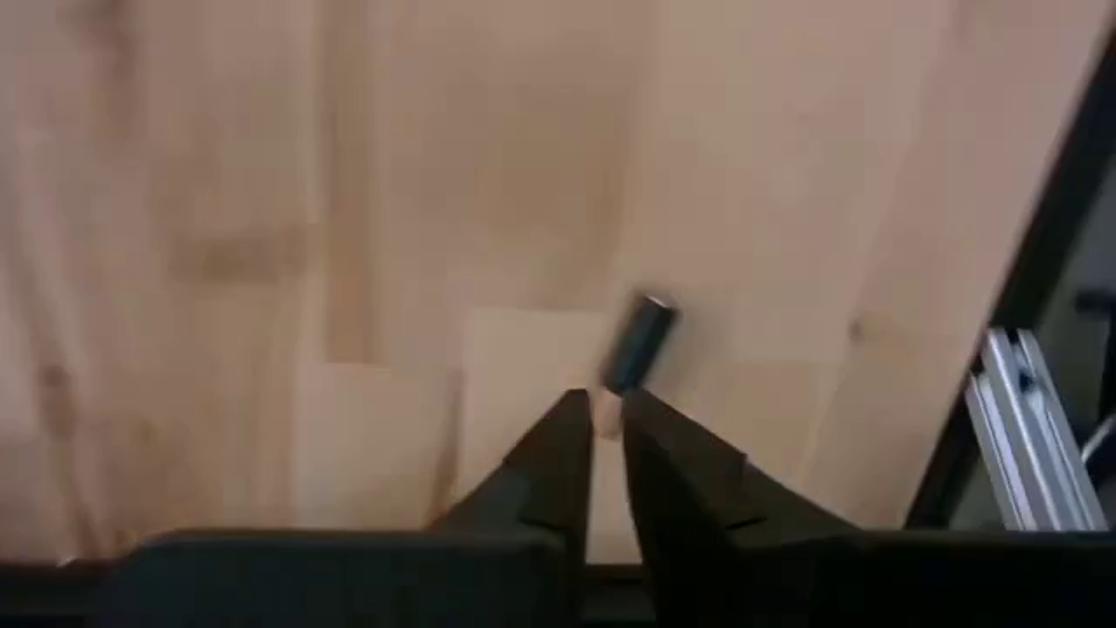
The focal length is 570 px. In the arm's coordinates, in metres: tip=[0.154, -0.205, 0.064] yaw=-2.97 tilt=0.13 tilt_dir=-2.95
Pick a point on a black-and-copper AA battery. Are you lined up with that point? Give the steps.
Black-and-copper AA battery: at (653, 314)
Spot straight below the gripper: (563, 296)
Gap right in the image ≈ 0.028 m
Gap up in the image ≈ -0.004 m
Image right, in the arm's axes = (cos(yaw), sin(yaw)) = (cos(-2.97), sin(-2.97)) = (-0.985, -0.171)
Image up, in the arm's axes = (-sin(yaw), cos(yaw)) = (0.171, -0.985)
Move = gap right · image right + gap up · image up = 0.028 · (-0.985, -0.171) + (-0.004) · (0.171, -0.985) = (-0.028, -0.001) m
Target = tip + move = (0.154, -0.205) + (-0.028, -0.001) = (0.126, -0.206) m
Distance to move = √((-0.028)² + (-0.001)²) = 0.028 m
Lined up (within 0.02 m)? 0.028 ≥ 0.02, so no
